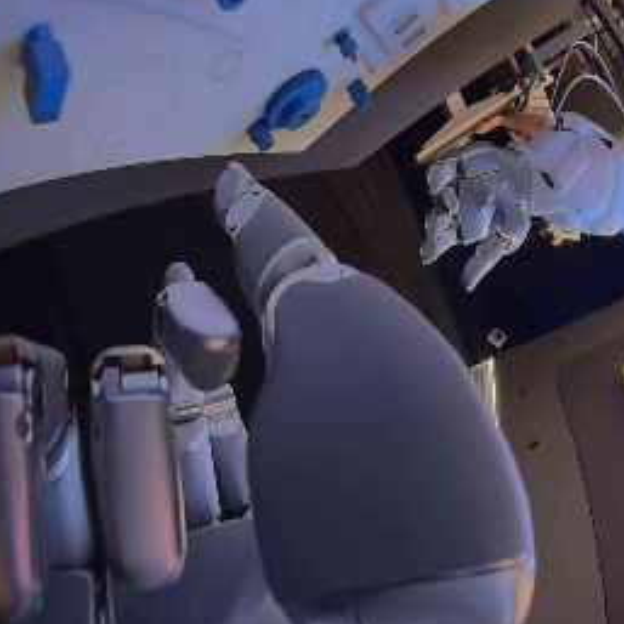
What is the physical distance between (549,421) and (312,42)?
7.912 feet

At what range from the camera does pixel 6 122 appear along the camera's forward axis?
0.098 metres

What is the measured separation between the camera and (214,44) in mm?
159

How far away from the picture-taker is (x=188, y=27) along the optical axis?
0.437ft

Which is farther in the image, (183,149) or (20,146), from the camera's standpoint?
(183,149)

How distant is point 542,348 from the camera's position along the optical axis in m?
2.493

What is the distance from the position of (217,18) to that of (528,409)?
264.0 centimetres

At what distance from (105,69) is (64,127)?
3.8cm

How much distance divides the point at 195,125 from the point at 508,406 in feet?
8.872

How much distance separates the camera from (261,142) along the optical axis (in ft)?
0.926

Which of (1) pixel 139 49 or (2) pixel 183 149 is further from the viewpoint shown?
(2) pixel 183 149

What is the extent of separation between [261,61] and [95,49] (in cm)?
12.2

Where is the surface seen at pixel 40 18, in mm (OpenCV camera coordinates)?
(-95, -88, 73)

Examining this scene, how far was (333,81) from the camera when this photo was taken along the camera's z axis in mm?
298

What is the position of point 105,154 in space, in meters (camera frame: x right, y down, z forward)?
(-0.133, -0.086, 0.178)

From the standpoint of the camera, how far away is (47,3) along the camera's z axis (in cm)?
7.1

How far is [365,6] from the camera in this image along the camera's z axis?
0.202 metres

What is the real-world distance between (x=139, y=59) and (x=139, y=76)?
0.039 feet

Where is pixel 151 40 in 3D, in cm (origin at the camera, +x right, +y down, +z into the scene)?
(-7.4, -10.7, 12.5)

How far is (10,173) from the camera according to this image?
0.412ft
